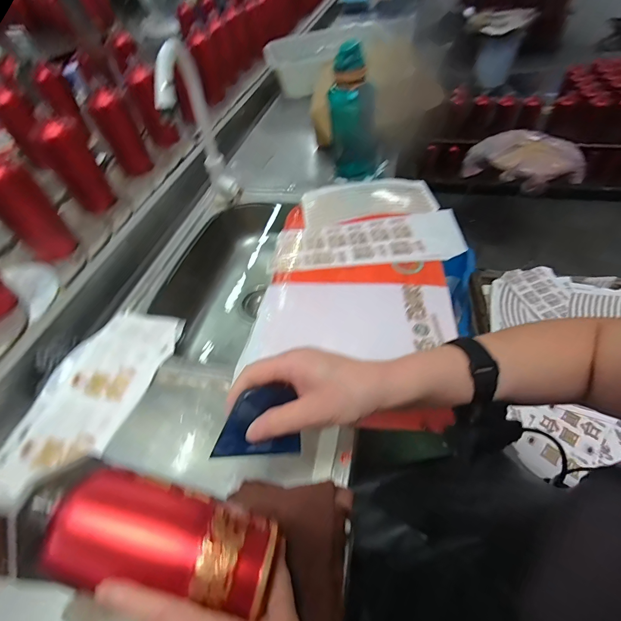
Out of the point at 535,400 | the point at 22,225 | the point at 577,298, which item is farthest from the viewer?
the point at 577,298

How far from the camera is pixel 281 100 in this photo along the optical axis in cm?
111.1

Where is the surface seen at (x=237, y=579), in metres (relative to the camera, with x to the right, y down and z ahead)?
(-0.053, 0.196, 0.251)

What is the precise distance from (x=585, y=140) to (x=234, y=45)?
1576 mm

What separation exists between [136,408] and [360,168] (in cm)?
65.6

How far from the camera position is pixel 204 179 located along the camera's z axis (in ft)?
2.295

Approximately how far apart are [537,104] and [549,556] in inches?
72.94

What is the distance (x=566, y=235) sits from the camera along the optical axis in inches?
61.72

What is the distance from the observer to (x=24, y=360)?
1.555 ft

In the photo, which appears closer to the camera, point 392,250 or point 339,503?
point 339,503

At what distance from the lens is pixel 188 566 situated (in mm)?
254

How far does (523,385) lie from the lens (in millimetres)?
311

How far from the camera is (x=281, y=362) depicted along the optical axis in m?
0.283

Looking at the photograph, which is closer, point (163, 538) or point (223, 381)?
point (163, 538)

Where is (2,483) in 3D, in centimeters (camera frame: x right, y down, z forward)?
(-35.9, 20.2, 40.3)

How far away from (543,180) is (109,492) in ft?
4.793

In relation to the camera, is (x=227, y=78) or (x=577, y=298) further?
(x=227, y=78)

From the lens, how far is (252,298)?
0.693m

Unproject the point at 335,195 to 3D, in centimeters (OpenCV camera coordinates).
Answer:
(5.5, -25.4, 76.6)

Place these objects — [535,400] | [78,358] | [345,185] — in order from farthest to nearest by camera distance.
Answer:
[345,185]
[78,358]
[535,400]

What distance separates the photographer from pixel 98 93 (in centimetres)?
70.3

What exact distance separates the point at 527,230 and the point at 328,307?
1.453m

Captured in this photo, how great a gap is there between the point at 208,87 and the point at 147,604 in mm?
1185
